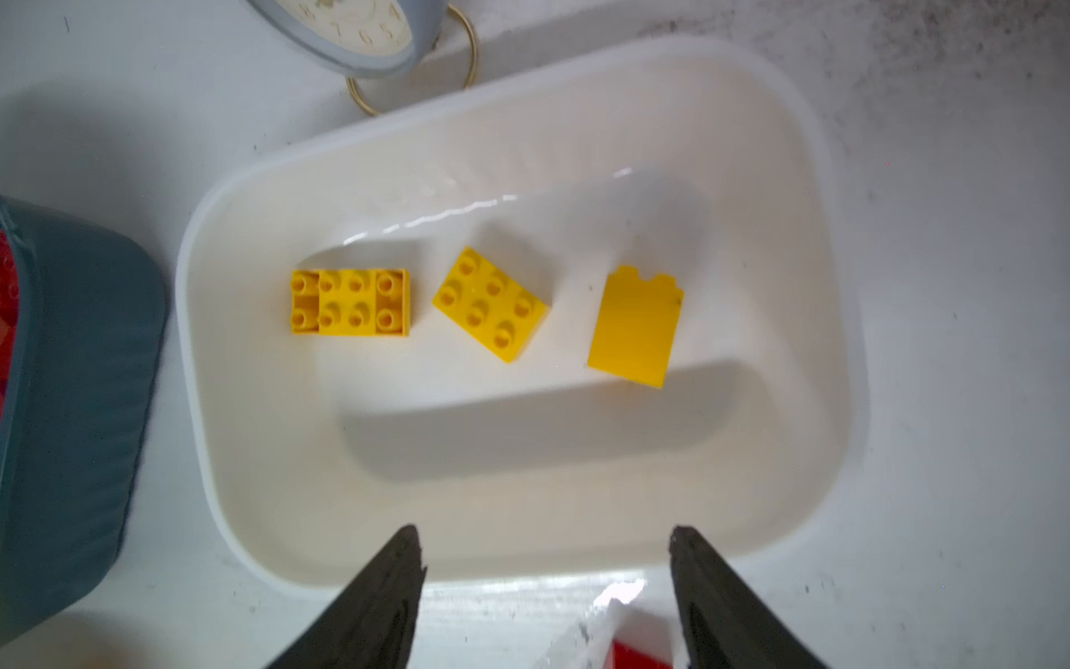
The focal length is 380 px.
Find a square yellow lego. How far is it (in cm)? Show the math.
Location: (481, 298)
Edge pixels: (448, 274), (529, 336)
Span in the image = √((529 - 448)² + (336 - 274)²) = 102 px
Actual span ≈ 4.8 cm
Distance = focal length · actual span / span in the image = 380 · 4.8 / 102 = 17.9 cm
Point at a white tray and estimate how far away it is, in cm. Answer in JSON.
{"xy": [644, 154], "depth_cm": 17.0}
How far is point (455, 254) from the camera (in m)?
0.197
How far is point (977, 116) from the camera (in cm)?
16.1
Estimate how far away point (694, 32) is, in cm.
18.0
